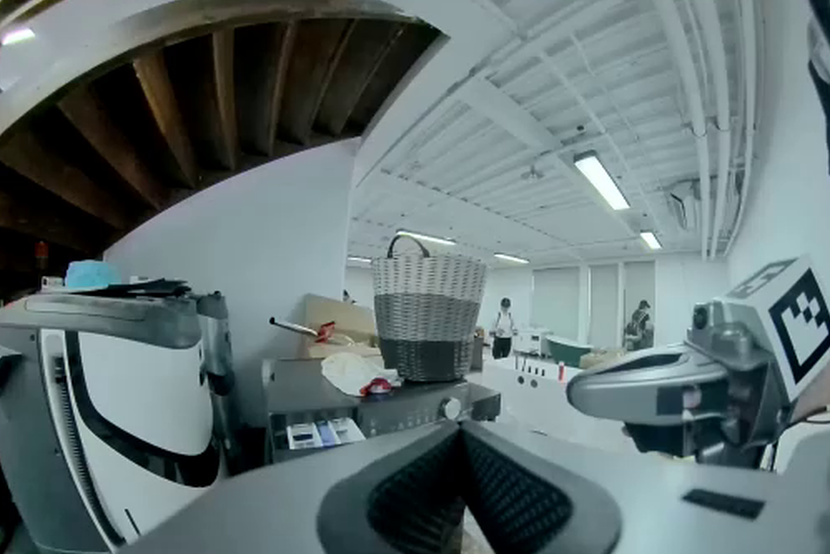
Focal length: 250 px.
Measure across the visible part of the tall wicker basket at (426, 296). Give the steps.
Real span ≈ 35.4 cm
Edge pixels: (374, 301), (476, 320)
Span in pixels = √((476 - 374)² + (320 - 301)²) = 104 px
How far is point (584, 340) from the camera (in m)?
5.174
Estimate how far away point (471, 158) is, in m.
2.483
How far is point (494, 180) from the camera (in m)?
2.880
